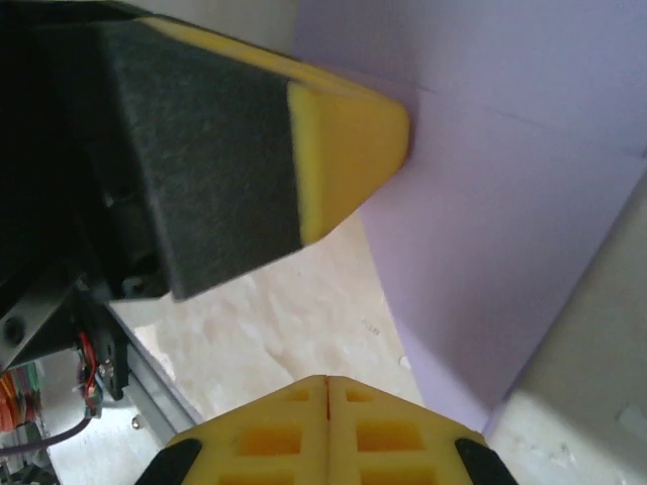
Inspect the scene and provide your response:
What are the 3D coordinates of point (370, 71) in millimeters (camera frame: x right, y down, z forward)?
(13, -49, 111)

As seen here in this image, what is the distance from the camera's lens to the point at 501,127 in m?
0.090

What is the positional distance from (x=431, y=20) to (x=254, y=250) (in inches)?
2.76

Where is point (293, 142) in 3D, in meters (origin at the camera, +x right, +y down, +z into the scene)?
(-0.006, -0.020, 0.077)

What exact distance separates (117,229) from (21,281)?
0.022 m

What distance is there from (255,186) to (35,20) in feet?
0.163

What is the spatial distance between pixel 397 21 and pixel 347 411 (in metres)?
0.095

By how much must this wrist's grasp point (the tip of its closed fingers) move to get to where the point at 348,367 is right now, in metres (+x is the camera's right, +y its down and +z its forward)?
(0.008, 0.007, 0.046)

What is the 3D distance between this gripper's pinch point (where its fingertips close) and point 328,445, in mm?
31

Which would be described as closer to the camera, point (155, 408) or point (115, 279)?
point (115, 279)

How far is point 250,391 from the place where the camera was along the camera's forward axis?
191 millimetres

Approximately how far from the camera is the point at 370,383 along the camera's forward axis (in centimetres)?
13.4

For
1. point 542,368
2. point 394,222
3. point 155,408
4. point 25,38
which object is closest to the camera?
point 25,38

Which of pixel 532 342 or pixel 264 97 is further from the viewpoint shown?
pixel 532 342

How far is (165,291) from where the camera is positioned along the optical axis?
0.322 feet

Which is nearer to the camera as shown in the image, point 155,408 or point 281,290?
point 281,290

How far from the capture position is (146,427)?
0.992ft

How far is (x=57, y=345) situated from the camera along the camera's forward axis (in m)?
0.344

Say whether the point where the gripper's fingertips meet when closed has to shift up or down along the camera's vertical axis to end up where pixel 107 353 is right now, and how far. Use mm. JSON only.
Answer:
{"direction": "down", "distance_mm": 51}

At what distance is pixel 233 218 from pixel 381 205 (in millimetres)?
49

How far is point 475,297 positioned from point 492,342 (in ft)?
0.039

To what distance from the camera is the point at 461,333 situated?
0.107 metres

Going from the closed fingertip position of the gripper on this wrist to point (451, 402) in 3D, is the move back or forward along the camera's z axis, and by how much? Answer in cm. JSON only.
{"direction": "forward", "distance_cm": 2.0}

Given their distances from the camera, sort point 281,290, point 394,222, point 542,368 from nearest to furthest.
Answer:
point 542,368 → point 394,222 → point 281,290

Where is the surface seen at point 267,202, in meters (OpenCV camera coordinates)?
(-0.012, -0.009, 0.083)

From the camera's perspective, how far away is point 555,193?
8.5 cm

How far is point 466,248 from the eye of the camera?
0.101m
